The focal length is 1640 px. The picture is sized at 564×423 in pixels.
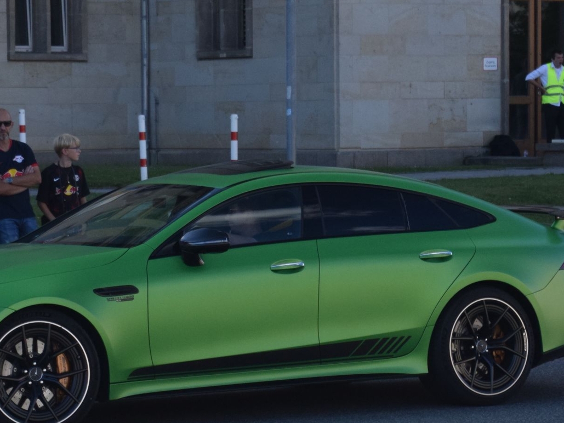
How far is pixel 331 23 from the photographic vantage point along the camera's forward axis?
90.0 ft

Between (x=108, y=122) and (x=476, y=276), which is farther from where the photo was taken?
(x=108, y=122)

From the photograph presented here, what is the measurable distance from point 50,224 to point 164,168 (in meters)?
17.2

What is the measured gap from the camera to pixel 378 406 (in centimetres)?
1023

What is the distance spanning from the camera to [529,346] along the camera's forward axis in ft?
33.9

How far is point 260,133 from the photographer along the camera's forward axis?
28.7m

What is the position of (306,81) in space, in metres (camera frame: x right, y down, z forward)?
(0.42, -2.22, 28.06)

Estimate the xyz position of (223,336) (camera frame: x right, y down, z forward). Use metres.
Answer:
(-0.33, 0.71, 9.30)

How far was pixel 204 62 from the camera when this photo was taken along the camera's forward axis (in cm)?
2966

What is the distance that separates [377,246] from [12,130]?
2186 centimetres

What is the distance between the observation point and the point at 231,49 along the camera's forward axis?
97.0 ft

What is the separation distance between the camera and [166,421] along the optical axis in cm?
962

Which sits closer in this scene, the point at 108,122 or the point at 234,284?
the point at 234,284

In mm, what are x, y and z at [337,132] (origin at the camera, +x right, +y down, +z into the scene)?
(934, -1329, 27528)

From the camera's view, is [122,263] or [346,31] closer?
[122,263]

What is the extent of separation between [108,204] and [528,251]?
2.65m

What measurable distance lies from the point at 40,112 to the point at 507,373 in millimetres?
20571

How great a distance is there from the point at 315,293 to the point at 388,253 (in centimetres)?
59

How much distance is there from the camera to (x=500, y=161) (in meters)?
27.8

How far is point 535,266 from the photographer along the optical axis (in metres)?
10.3

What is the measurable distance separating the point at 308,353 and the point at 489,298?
129 cm
